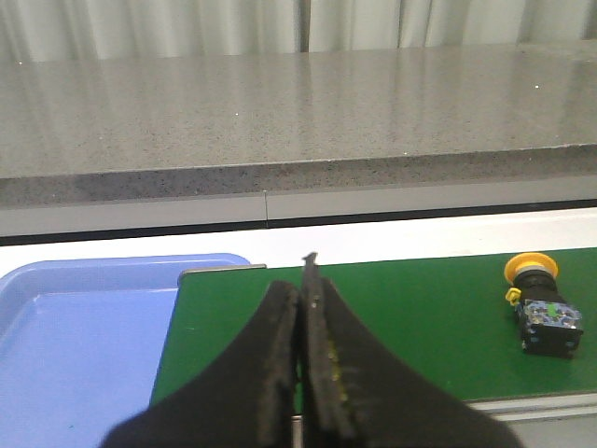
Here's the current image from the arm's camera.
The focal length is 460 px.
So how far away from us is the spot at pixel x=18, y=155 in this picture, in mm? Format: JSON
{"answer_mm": 590}
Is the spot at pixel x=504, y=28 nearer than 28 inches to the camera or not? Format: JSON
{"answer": false}
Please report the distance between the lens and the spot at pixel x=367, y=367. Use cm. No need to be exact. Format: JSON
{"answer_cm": 7}
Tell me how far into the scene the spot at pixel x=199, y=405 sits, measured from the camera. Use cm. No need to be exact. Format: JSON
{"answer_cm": 6}
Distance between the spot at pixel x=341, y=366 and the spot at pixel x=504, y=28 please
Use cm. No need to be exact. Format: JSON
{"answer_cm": 120}
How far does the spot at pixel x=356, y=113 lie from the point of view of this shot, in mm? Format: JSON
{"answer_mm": 703}
